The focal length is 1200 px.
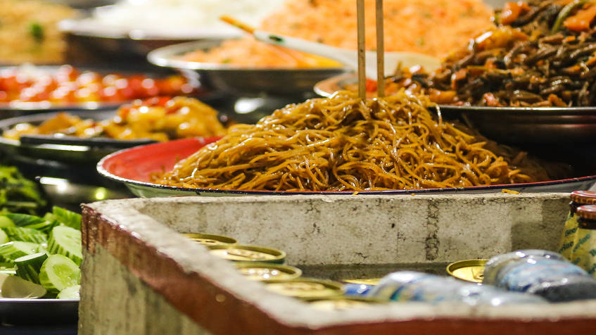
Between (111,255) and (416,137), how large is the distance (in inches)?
30.1

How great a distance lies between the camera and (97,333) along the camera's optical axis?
5.47ft

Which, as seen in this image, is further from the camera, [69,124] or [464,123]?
[69,124]

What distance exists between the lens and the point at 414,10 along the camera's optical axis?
10.6 feet

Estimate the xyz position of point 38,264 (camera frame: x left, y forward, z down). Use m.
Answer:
(0.44, 2.03, 0.17)

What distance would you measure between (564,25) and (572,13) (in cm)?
5

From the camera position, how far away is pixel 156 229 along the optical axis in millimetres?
1552

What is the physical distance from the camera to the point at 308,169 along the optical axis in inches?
81.6

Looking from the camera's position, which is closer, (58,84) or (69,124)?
(69,124)

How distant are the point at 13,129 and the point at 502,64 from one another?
124cm

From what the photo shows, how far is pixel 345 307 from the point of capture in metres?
1.39

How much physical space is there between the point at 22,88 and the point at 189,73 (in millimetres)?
712

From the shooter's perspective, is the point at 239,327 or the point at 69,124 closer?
the point at 239,327

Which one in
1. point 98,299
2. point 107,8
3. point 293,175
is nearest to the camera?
point 98,299

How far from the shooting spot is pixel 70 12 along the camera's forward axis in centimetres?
563

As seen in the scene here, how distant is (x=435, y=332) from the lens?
1.26m

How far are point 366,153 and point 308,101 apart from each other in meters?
0.22

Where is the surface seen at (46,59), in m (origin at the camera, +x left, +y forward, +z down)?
(0.99, 4.63, -0.42)

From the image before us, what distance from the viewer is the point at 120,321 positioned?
62.7 inches

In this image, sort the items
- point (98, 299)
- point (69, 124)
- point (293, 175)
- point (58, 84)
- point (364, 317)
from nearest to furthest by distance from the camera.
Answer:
1. point (364, 317)
2. point (98, 299)
3. point (293, 175)
4. point (69, 124)
5. point (58, 84)

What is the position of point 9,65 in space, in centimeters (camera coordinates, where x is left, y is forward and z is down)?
(106, 429, -37)

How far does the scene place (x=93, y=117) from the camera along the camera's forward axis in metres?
3.17

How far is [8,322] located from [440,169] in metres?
0.80
